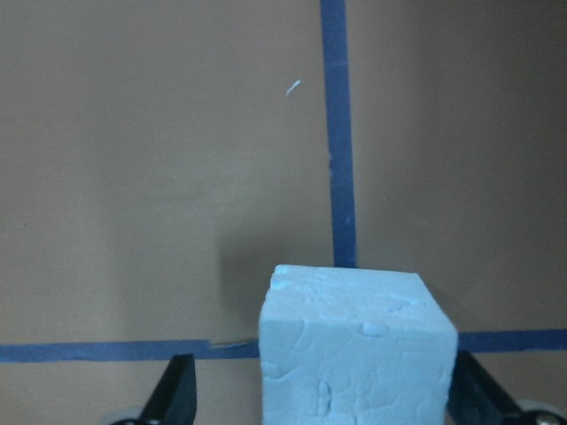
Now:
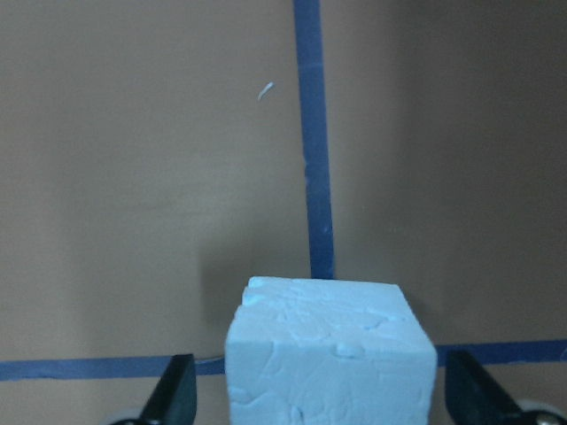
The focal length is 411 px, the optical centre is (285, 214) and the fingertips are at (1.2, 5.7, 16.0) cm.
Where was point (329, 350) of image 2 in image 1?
[356, 328]
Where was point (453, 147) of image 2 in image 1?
[469, 145]
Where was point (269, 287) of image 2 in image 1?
[295, 274]
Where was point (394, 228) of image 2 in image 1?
[414, 220]
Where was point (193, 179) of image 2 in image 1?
[223, 171]
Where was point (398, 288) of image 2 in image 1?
[418, 276]
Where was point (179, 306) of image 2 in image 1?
[208, 293]
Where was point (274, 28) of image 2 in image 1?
[301, 28]
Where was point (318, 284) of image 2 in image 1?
[342, 272]
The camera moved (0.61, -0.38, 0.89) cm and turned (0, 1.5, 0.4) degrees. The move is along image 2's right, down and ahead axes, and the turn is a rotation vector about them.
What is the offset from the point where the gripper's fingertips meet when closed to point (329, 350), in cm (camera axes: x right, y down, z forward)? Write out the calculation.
In image 1: (356, 328)
Lens distortion: small
With the camera's turn undone = (356, 328) rotated by (0, -1.5, -0.4) degrees = (346, 327)
Shift in y = 327 − 350 = -23 px
Pixels from centre = 327 − 214 = 113 px
Depth = (focal length × move down − pixels from centre × move ahead) ÷ shift = (411 × (-0.38) − 113 × 0.89) ÷ (-23) = (-156.18 − 100.57) ÷ (-23) = -256.75 ÷ (-23) = 11.2 cm
Right of the camera = (x − centre x) × depth ÷ focal length = (329 − 285) × 11.2 ÷ 411 = 1.2 cm
Down from the camera = (y − centre y) × depth ÷ focal length = (350 − 214) × 11.2 ÷ 411 = 3.7 cm
Offset = (right, down, depth) − fingertips = (1.2, 3.7, 11.2) − (1.2, 5.7, 16.0) = (0.0, -2.0, -4.8) cm
Between the fingers? no
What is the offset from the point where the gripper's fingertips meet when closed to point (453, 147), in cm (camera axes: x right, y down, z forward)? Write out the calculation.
In image 1: (469, 145)
Lens distortion: small
With the camera's turn undone = (469, 145) rotated by (0, -1.5, -0.4) degrees = (456, 145)
Shift in x = 456 − 453 = 3 px, too small to triangulate
Depth by eye ≈ 16.0 cm
Right of the camera = (x − centre x) × depth ÷ focal length = (453 − 285) × 16.0 ÷ 411 = 6.5 cm
Down from the camera = (y − centre y) × depth ÷ focal length = (147 − 214) × 16.0 ÷ 411 = -2.6 cm
Offset = (right, down, depth) − fingertips = (6.5, -2.6, 16.0) − (1.2, 5.7, 16.0) = (5.3, -8.3, 0.0) cm
Between the fingers? no
